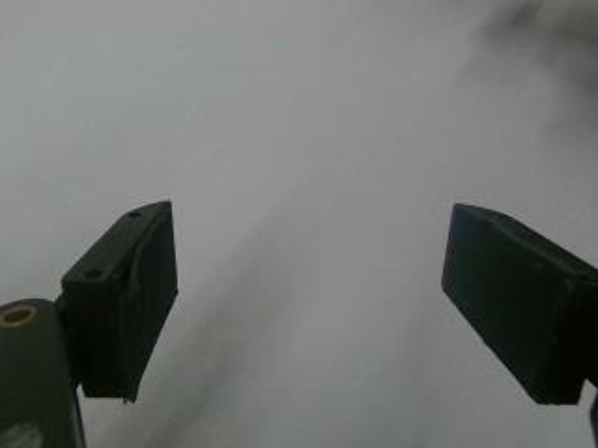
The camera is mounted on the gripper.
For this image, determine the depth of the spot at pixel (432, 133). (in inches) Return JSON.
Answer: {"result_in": 8.8}
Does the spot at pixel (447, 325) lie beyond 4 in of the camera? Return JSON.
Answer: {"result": true}
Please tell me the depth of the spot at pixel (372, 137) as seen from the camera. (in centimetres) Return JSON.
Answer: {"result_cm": 21.1}
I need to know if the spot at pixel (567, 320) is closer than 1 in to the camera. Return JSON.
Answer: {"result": false}
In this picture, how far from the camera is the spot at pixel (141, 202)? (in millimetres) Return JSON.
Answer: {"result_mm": 159}
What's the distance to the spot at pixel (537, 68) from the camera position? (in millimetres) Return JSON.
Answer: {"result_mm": 282}
